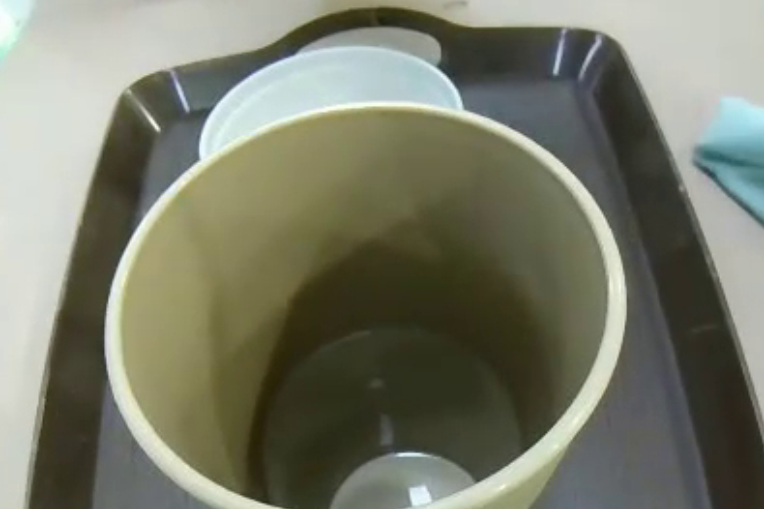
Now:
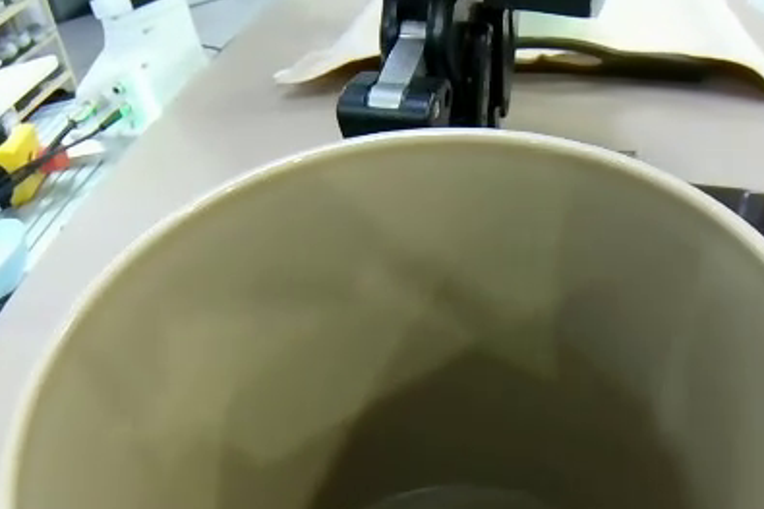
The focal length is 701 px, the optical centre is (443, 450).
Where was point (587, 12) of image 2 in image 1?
out of view
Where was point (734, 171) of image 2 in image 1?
[557, 9]
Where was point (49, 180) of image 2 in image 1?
out of view
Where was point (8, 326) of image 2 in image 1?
out of view
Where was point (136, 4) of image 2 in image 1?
out of view
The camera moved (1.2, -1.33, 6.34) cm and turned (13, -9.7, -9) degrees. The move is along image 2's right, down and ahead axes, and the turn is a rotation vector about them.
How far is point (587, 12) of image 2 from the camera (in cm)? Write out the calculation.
Match in image 1: out of view, so can't triangulate
Estimated depth ≈ 17.2 cm
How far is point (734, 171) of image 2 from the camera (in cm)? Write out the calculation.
Match in image 1: (557, 9)
Lens distortion: too large to triangulate
Estimated depth ≈ 36.6 cm
